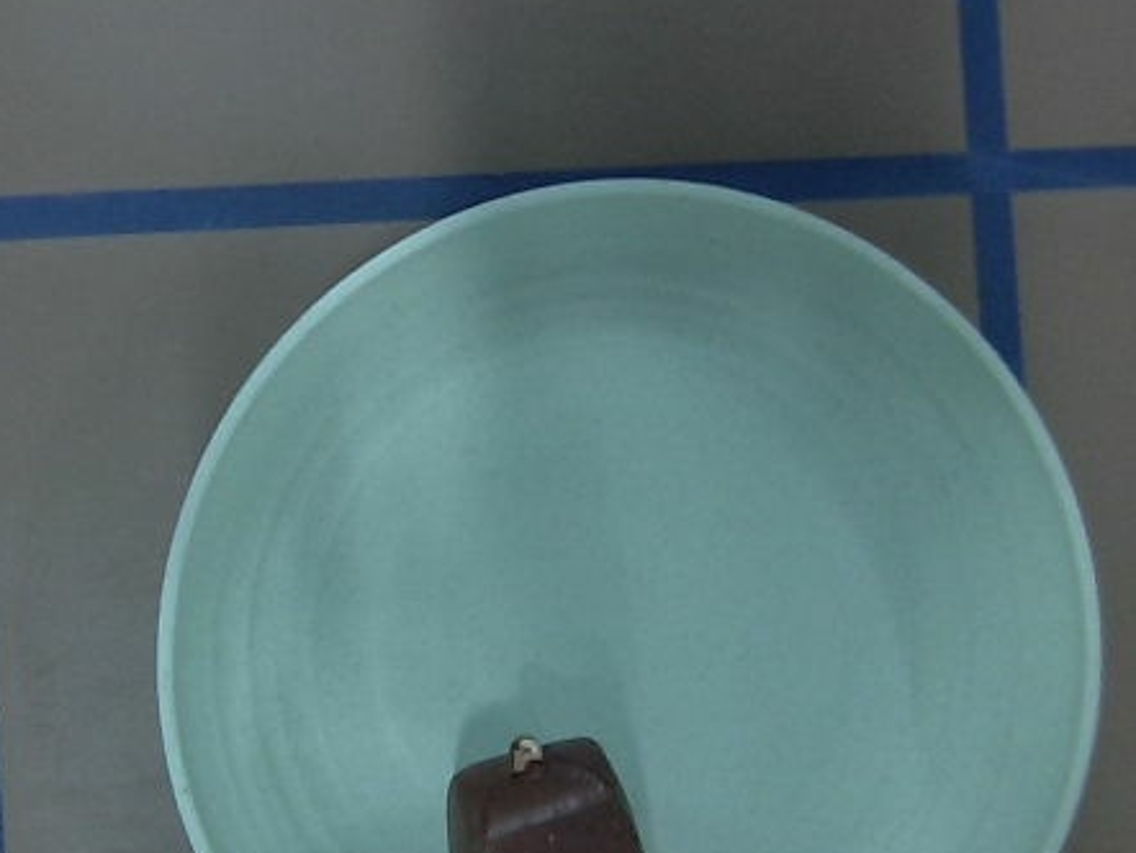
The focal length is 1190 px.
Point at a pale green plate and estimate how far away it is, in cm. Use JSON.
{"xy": [638, 463], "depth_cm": 27.0}
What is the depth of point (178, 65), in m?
0.267
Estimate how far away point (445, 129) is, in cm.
27.0
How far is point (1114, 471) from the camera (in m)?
0.280
